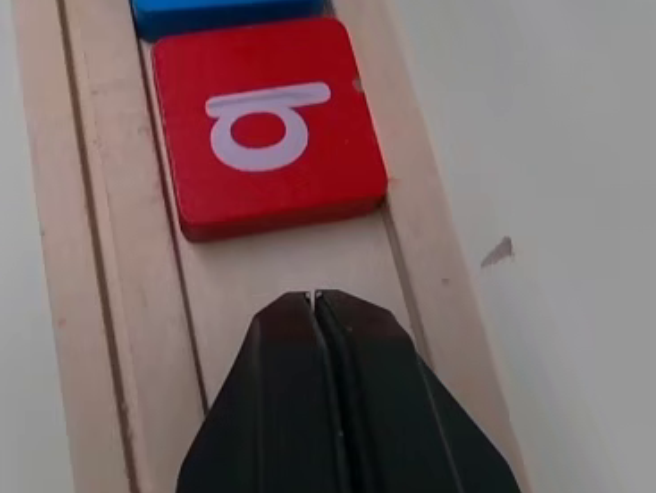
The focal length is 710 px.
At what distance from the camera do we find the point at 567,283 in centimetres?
12.0

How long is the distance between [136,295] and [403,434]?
0.160 ft

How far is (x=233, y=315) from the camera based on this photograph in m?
0.10

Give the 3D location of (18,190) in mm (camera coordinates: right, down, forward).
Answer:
(-48, -9, 106)

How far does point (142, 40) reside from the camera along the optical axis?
0.361ft

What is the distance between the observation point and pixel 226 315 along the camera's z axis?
0.335 ft

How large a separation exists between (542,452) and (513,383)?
11mm

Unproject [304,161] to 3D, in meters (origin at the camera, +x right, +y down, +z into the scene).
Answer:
(-0.004, -0.013, 0.105)

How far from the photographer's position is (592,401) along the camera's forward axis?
116 mm

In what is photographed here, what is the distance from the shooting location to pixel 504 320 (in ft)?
0.38

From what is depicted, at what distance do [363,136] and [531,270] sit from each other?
0.119ft

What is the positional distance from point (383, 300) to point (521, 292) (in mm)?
25

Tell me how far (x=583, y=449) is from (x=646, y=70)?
0.227 feet

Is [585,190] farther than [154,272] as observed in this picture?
Yes

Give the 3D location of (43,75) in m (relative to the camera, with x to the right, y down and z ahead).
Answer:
(-0.045, -0.027, 0.106)

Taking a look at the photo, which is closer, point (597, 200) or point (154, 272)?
point (154, 272)

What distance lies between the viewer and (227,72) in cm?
10.6

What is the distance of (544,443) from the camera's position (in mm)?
112

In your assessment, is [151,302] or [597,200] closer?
[151,302]

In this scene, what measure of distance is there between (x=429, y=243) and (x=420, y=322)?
0.01 meters

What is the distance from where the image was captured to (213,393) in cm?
9.8
